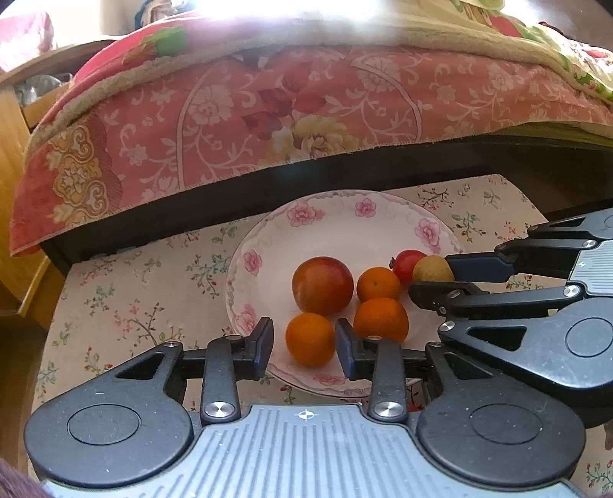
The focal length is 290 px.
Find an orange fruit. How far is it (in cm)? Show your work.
Location: (309, 334)
Endpoints: (310, 312), (310, 367)
Apparent size = 367 - 312 = 55 px
True size ~ 3.3 cm
Distance = focal length * true size / apparent size = 290 * 3.3 / 55 = 17.4 cm
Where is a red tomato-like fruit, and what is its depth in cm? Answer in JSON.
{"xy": [403, 265], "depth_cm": 19.7}
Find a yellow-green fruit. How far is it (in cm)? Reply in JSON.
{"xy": [431, 268], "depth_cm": 16.6}
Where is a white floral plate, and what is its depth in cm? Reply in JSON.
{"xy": [360, 229], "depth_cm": 25.3}
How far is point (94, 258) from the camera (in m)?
0.28
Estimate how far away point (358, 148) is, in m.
0.27
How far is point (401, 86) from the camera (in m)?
0.23
